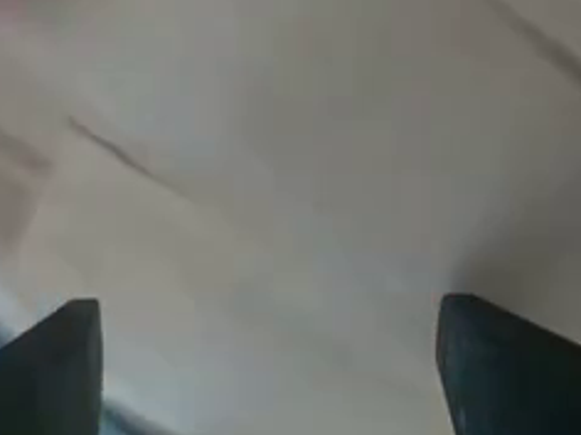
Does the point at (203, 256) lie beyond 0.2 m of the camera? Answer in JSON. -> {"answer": false}
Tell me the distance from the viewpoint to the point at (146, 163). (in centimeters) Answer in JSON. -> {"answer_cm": 12.0}
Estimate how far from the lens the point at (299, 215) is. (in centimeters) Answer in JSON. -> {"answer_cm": 11.7}
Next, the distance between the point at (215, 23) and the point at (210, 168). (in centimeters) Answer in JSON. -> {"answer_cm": 2.2}
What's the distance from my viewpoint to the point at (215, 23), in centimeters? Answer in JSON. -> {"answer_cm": 10.8}
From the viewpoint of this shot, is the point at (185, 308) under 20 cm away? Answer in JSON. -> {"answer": true}
